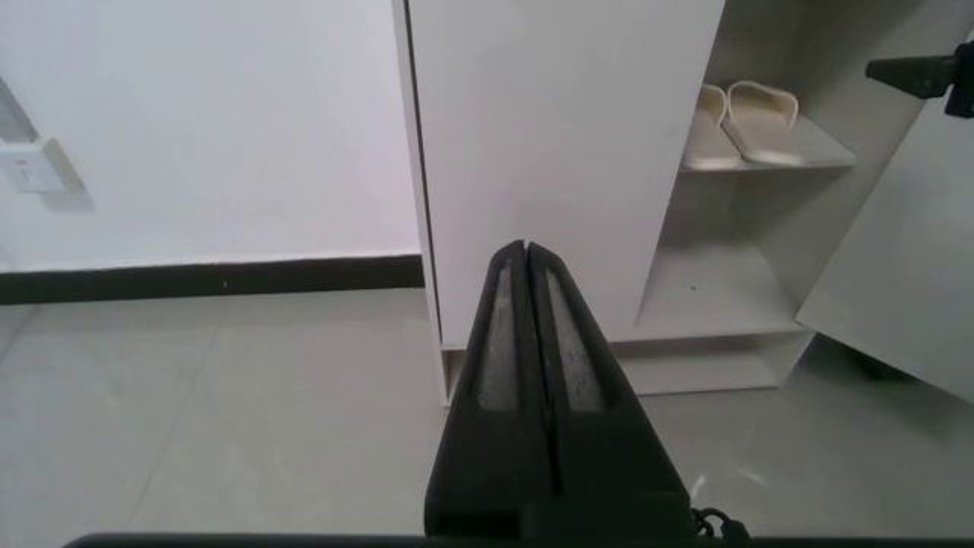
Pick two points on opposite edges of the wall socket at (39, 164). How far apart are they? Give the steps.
True span ≈ 6.7 cm
Opposite edges: (38, 141), (42, 193)
Apparent span = √((42 − 38)² + (193 − 141)²) = 52 px
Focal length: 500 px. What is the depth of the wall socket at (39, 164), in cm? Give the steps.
Depth = focal length × true span ÷ apparent span = 500 × 6.7 ÷ 52 = 64.4 cm
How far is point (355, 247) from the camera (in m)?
0.74
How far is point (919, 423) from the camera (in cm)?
63.5
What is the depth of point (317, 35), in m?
0.56
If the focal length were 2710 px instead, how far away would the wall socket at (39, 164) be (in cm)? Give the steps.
Depth = focal length × true span ÷ apparent span = 2710 × 6.7 ÷ 52 = 349.2 cm
